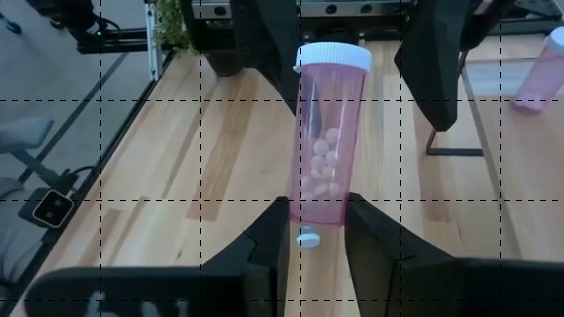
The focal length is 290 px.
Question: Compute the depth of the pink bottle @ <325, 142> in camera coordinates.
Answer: 10.7 cm

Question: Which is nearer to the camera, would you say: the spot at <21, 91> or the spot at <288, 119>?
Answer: The spot at <288, 119>

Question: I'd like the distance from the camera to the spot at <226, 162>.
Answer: 44.6 cm

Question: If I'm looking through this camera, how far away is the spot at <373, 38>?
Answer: 57.0 cm

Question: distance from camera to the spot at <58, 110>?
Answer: 214.3 cm

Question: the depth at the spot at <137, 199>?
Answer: 43.2 cm

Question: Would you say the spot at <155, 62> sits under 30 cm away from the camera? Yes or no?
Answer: No

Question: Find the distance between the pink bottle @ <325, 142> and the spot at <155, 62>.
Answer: 61.6 cm

